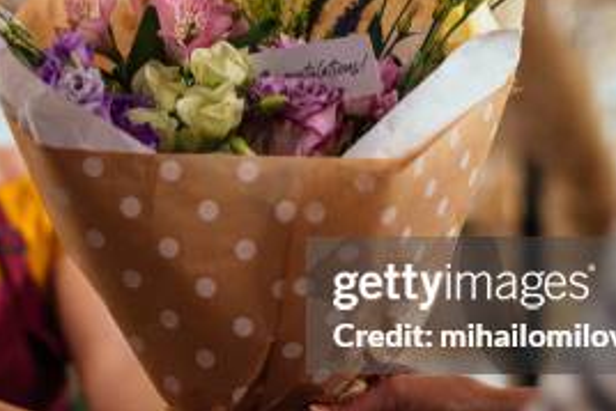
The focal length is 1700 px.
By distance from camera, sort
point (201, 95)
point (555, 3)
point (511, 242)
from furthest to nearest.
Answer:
1. point (555, 3)
2. point (511, 242)
3. point (201, 95)

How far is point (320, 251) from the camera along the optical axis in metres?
1.11

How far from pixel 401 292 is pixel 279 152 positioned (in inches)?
5.5

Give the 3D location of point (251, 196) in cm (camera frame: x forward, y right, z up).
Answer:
(109, -4, 1)

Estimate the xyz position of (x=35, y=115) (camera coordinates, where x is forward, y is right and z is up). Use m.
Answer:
(1.11, -0.18, 0.06)

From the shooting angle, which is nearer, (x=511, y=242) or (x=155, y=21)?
(x=155, y=21)

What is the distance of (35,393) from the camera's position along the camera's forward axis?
1868mm

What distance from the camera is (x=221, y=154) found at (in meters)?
1.10

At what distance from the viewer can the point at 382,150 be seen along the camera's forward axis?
43.5 inches

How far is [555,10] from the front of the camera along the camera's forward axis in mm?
4871

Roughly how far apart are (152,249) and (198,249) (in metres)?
0.03

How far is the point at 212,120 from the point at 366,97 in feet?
0.36

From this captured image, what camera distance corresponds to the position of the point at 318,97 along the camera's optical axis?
112 cm

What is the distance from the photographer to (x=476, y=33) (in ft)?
3.96

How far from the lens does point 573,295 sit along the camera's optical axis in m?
1.40

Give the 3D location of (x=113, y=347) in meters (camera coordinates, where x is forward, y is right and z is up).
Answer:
(1.81, -0.21, -0.15)

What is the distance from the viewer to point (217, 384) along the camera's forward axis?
3.95 feet

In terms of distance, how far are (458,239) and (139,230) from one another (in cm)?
28

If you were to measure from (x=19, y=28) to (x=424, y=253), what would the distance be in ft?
1.10

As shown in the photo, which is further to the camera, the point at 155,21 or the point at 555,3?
the point at 555,3

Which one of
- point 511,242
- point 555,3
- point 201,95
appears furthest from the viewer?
point 555,3

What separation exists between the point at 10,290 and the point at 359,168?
0.87 metres
